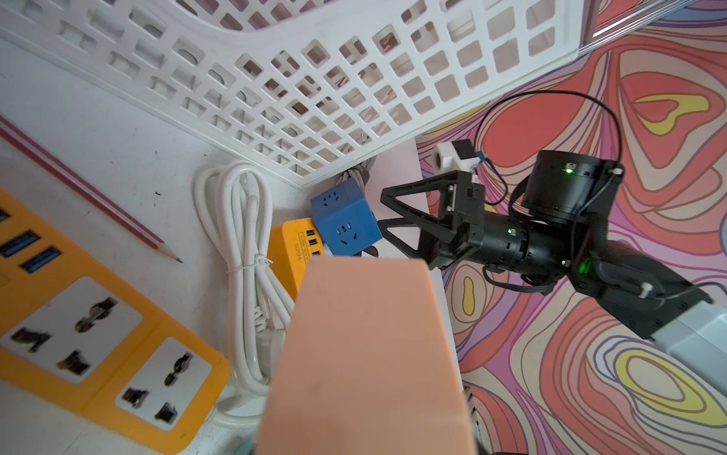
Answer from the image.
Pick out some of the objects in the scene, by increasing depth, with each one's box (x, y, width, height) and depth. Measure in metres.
1. white plastic basket: [0, 0, 584, 186]; 0.193 m
2. white coiled cable: [194, 161, 100, 267]; 0.206 m
3. orange power strip: [267, 218, 58, 82]; 0.245 m
4. blue cube power socket: [311, 179, 71, 77]; 0.274 m

